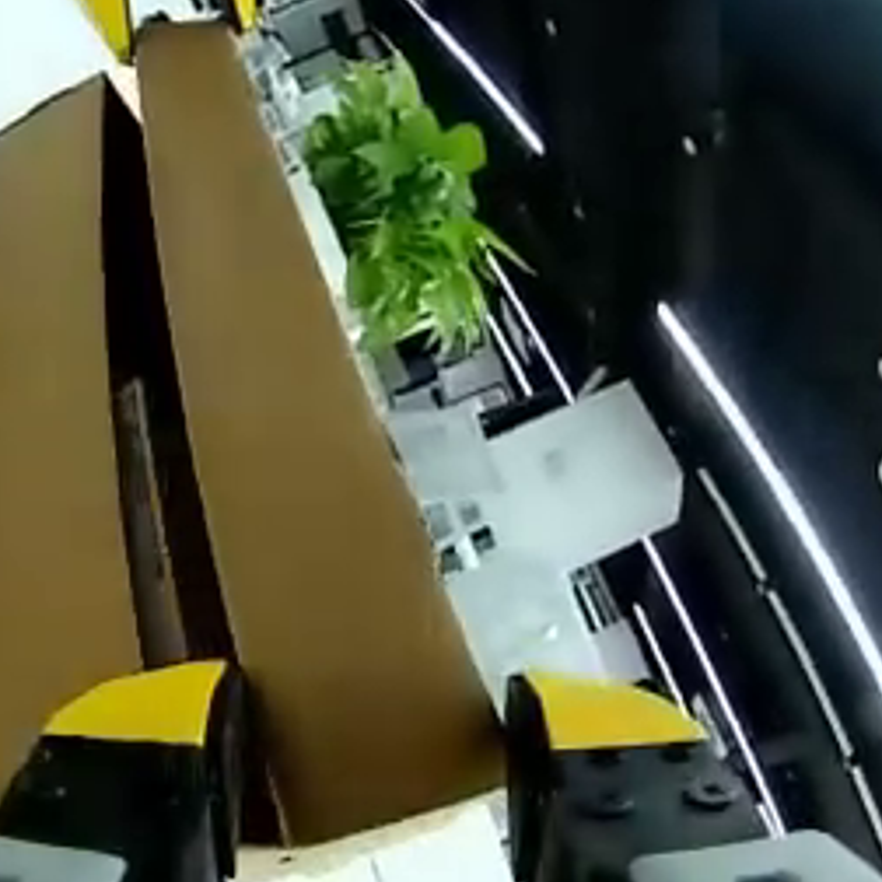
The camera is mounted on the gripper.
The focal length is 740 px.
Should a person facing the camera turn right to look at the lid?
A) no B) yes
B)
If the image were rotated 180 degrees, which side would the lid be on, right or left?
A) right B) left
A)
